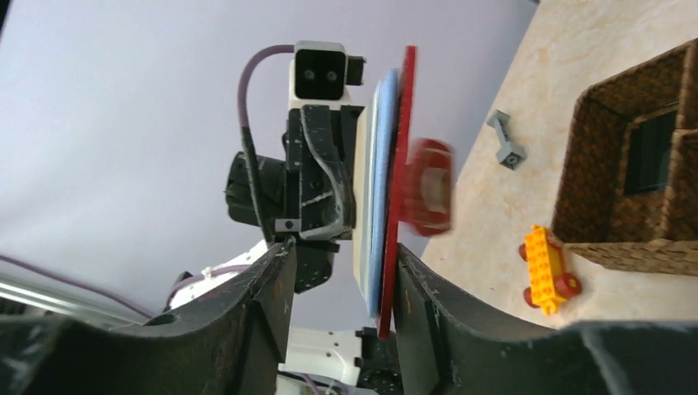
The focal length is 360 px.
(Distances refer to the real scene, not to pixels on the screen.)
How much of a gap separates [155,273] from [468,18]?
88.6 cm

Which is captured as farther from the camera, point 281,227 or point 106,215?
point 106,215

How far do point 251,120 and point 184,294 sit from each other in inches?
15.91

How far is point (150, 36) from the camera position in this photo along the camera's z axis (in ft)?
2.261

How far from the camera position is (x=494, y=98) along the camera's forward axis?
2.667ft

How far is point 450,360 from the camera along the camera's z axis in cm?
6.5

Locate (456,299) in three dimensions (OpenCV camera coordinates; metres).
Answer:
(0.026, 0.024, 0.087)

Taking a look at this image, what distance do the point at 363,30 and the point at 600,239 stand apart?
589 millimetres

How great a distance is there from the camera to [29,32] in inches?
26.03

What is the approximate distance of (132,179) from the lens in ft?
2.410

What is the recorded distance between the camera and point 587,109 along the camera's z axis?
1.333 ft

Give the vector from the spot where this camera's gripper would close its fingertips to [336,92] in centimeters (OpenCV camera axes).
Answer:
(-0.7, -10.9, 14.6)

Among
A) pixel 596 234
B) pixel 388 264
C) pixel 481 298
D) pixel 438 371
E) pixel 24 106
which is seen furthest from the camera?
pixel 24 106

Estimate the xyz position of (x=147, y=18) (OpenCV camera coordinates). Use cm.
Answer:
(-39.1, -35.2, 68.3)

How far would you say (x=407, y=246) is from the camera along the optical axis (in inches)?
33.32

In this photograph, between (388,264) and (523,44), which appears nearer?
(388,264)

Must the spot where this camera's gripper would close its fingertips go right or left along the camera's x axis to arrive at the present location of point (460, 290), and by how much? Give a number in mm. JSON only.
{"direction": "right", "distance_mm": 33}

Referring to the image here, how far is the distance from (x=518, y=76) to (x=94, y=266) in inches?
38.12

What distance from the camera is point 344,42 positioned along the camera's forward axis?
744 millimetres

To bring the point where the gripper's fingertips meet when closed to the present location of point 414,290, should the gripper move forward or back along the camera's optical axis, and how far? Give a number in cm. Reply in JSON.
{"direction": "back", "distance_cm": 5.2}

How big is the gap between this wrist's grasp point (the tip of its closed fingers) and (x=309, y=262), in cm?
22.8

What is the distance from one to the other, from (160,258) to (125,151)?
0.784 feet

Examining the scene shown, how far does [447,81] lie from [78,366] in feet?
2.766

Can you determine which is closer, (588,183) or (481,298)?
(588,183)

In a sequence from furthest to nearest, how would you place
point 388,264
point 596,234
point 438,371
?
point 596,234, point 388,264, point 438,371

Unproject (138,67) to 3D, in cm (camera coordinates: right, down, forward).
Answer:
(-41.6, -26.3, 69.6)

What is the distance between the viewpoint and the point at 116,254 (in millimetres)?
759
